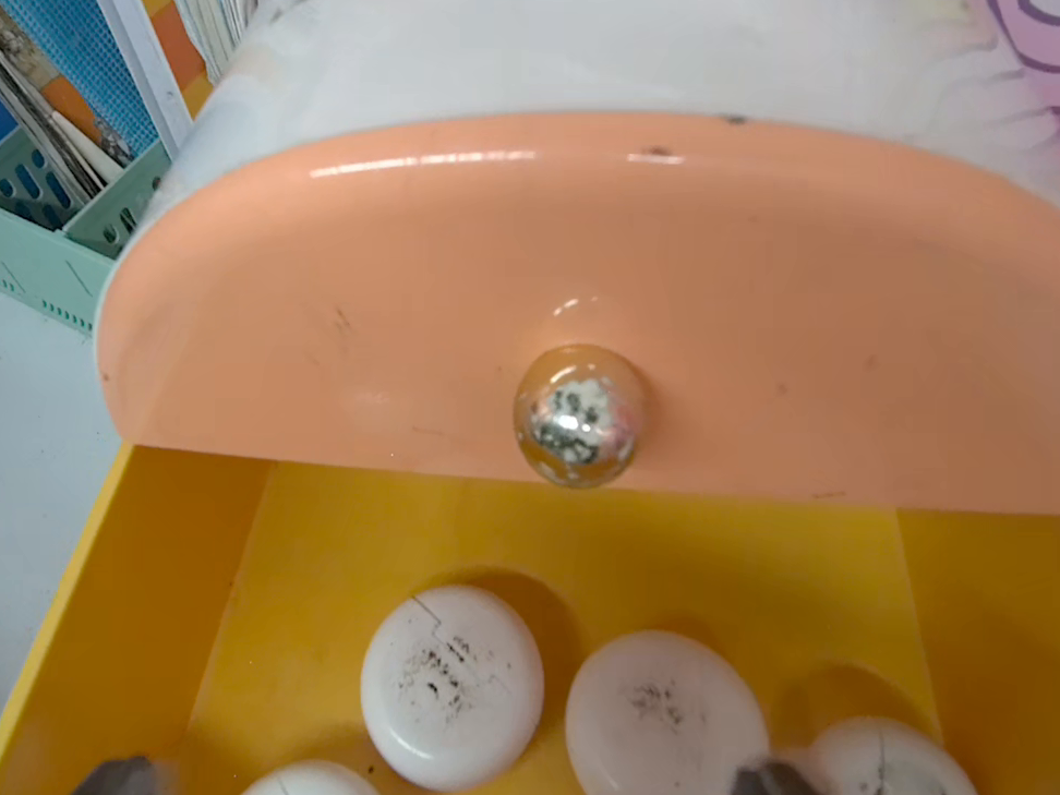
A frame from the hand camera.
Prompt: Direction check: does moving the yellow drawer near (x=1036, y=642) to the gold knob mean going left or right in the image?
Response: Left.

Prompt: Is the width of the gold knob over 35 mm? (Y/N)
Response: N.

Prompt: In image coordinates, must the yellow drawer near (x=1036, y=642) move up or down to reach the gold knob?
Response: Up.

